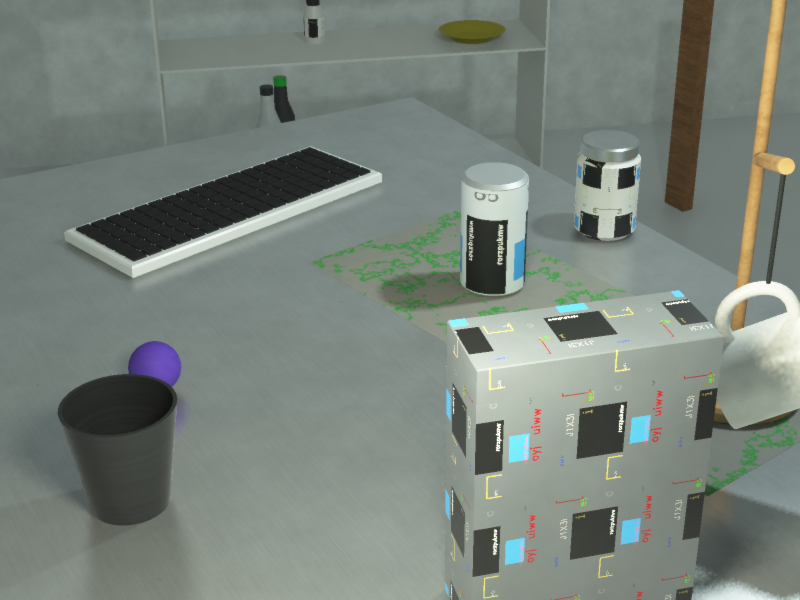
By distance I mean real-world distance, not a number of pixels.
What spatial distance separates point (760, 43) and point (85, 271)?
320.4 centimetres

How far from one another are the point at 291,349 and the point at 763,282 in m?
0.456

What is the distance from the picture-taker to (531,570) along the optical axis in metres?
0.828

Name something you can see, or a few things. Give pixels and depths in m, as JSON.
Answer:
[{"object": "keyboard", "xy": [220, 210], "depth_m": 1.442}, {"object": "can", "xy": [493, 229], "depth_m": 1.247}]

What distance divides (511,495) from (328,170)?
2.677 ft

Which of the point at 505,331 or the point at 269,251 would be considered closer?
the point at 505,331

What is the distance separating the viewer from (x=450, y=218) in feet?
4.782

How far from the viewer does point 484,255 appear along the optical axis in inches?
49.68

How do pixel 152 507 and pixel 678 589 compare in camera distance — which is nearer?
pixel 678 589

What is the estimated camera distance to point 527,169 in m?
1.586

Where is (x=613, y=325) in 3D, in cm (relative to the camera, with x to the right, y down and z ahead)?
(13.2, 1.6, 79.2)

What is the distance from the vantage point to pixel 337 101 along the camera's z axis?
3.932m

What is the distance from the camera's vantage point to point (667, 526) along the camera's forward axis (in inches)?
33.06

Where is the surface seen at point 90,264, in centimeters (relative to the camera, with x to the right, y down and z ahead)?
(-32.8, -3.8, 136.3)

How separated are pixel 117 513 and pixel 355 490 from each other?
0.182 metres

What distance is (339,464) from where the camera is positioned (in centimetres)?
103.5

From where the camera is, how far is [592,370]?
76.7 centimetres

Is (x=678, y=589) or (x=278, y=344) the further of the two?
(x=278, y=344)
